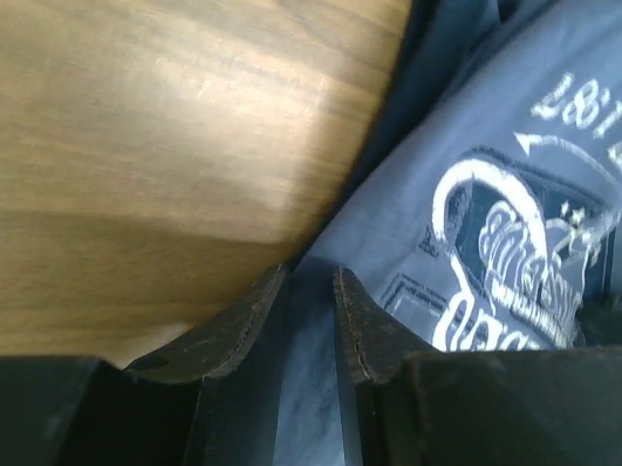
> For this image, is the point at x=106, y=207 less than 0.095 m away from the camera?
No.
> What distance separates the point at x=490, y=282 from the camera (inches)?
7.7
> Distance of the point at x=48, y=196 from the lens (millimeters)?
113
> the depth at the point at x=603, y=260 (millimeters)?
245
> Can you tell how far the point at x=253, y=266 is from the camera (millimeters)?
152
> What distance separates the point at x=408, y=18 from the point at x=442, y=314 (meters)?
0.113
